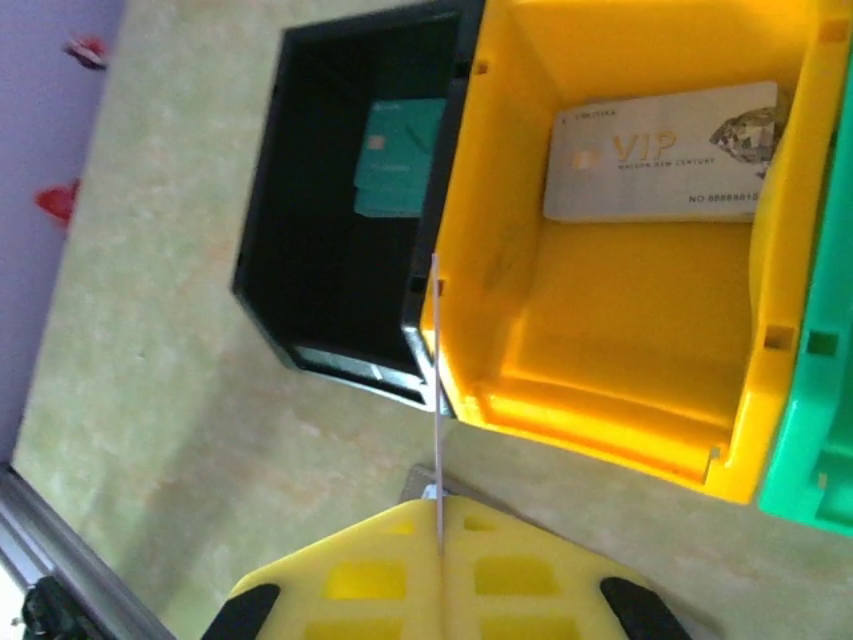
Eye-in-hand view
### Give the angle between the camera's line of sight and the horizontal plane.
58 degrees

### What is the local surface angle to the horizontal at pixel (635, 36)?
83 degrees

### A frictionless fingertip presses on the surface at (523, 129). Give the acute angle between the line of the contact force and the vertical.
87 degrees

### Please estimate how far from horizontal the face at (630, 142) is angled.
2 degrees

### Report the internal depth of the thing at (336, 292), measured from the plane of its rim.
0.076 m

